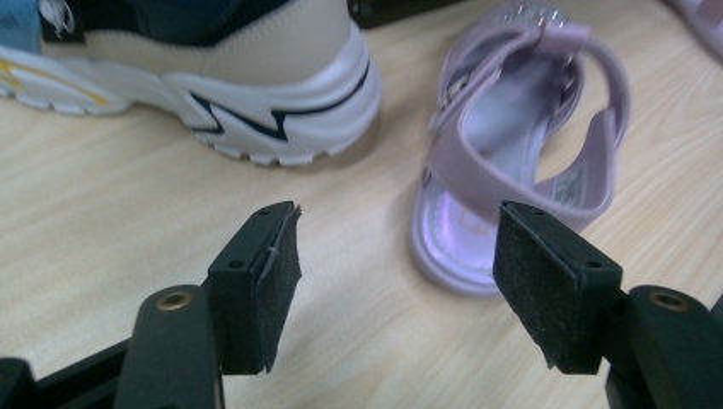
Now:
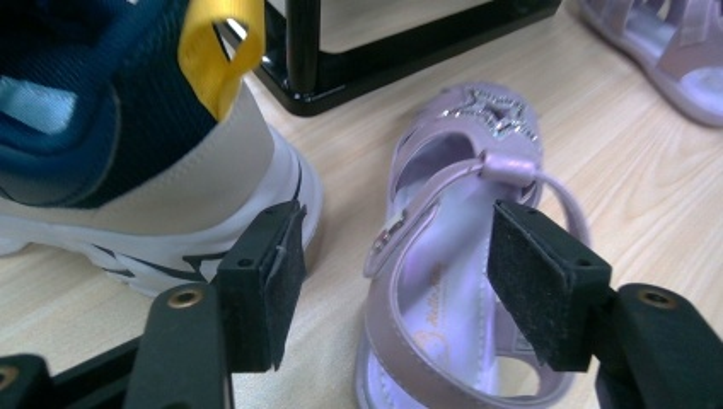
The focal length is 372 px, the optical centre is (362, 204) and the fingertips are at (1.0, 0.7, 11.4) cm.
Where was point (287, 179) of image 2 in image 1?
[360, 58]
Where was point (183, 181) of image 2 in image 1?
[289, 25]
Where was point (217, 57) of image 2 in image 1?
out of view
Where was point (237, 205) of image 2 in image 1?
[323, 64]
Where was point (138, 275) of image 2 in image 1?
[227, 130]
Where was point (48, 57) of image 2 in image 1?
out of view
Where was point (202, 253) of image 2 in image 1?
[287, 107]
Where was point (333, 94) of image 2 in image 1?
[388, 11]
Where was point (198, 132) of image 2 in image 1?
out of view
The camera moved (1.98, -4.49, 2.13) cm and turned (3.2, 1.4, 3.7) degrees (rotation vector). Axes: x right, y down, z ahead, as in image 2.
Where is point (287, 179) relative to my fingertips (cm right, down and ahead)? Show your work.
In image 1: (360, 58)
Lens distortion: small
With the camera's turn undone = (360, 58) rotated by (-3.2, -1.4, -3.7) degrees = (342, 82)
Shift in y = 82 - 179 = -97 px
Pixels from centre = 82 - 204 = -122 px
Depth = (focal length * move down - pixels from centre * move ahead) / shift = (372 * (-4.49) - (-122) * 2.13) / (-97) = (-1670.28 - (-259.86)) / (-97) = -1410.42 / (-97) = 14.5 cm
Right of the camera = (x - centre x) * depth / focal length = (287 - 362) * 14.5 / 372 = -2.9 cm
Down from the camera = (y - centre y) * depth / focal length = (179 - 204) * 14.5 / 372 = -1.0 cm
Offset = (right, down, depth) - fingertips = (-2.9, -1.0, 14.5) - (1.0, 0.7, 11.4) = (-3.9, -1.7, 3.1) cm
Between the fingers? no
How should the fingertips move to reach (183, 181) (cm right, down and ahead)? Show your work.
In image 1: (289, 25)
Lens distortion: small
With the camera's turn undone = (289, 25) rotated by (-3.2, -1.4, -3.7) degrees = (271, 54)
Shift in y = 54 - 181 = -127 px
Pixels from centre = 54 - 204 = -150 px
Depth = (focal length * move down - pixels from centre * move ahead) / shift = (372 * (-4.49) - (-150) * 2.13) / (-127) = (-1670.28 - (-319.5)) / (-127) = -1350.78 / (-127) = 10.6 cm
Right of the camera = (x - centre x) * depth / focal length = (183 - 362) * 10.6 / 372 = -5.1 cm
Down from the camera = (y - centre y) * depth / focal length = (181 - 204) * 10.6 / 372 = -0.7 cm
Offset = (right, down, depth) - fingertips = (-5.1, -0.7, 10.6) - (1.0, 0.7, 11.4) = (-6.1, -1.4, -0.8) cm
Between the fingers? no
